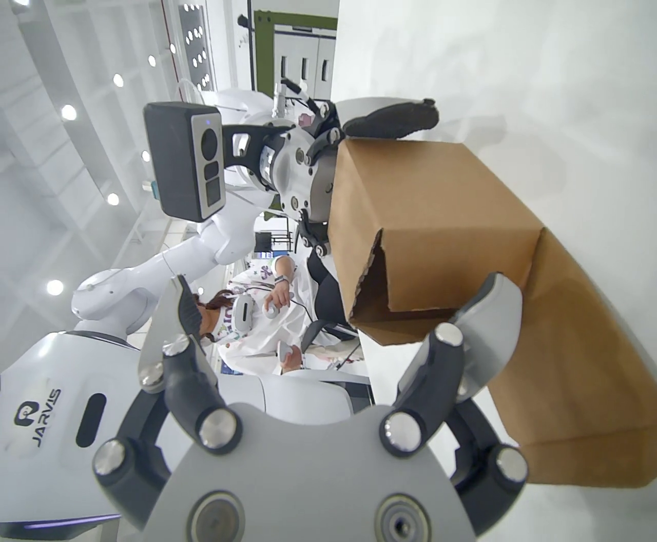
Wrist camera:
how much farther the surface at 254,291 is than the surface at 372,57:
76.9 centimetres
the surface at 284,352 depth:
97.1 centimetres
the surface at 380,170 range from camera:
12.2 centimetres
farther item, the surface at 77,80 vs the surface at 429,109:
The surface at 77,80
the surface at 510,456 distance to camera:
6.2 centimetres
